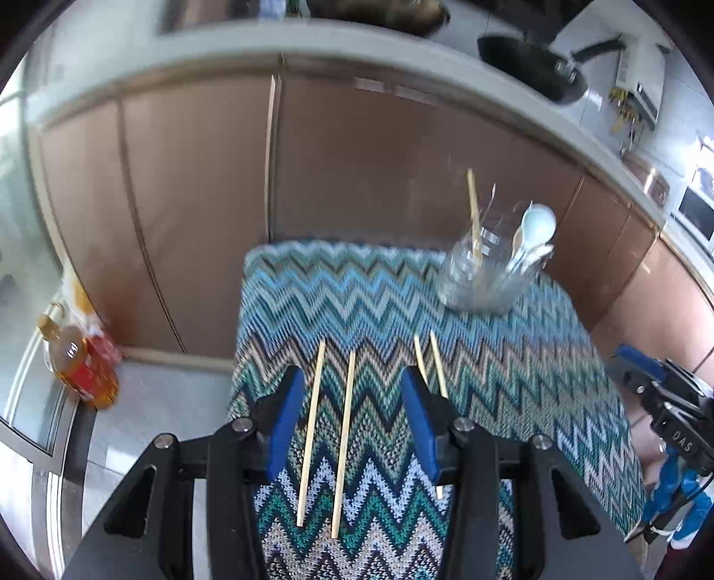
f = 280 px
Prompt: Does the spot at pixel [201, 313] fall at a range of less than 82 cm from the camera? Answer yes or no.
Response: Yes.

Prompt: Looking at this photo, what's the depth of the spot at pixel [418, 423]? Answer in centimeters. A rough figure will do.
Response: Depth: 9 cm.

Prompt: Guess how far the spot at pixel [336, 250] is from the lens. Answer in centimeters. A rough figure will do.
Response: Approximately 43 cm.

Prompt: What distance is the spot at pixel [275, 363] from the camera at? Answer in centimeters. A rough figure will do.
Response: The camera is 27 cm from the spot at pixel [275, 363].

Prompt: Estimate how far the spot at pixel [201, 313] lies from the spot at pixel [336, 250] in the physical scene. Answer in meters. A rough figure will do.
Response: Straight line: 0.35 m.

